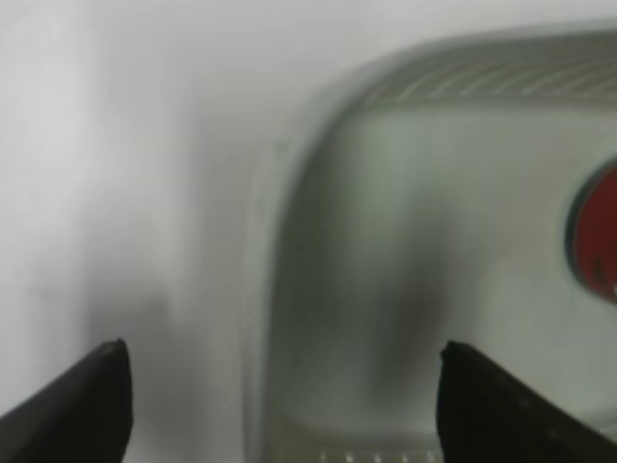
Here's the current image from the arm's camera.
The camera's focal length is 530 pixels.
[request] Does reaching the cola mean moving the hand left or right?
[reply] The cola? right.
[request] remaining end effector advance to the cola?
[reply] That'd be 66mm.
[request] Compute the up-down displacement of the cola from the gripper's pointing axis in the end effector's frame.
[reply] Shift 15mm up to line up.
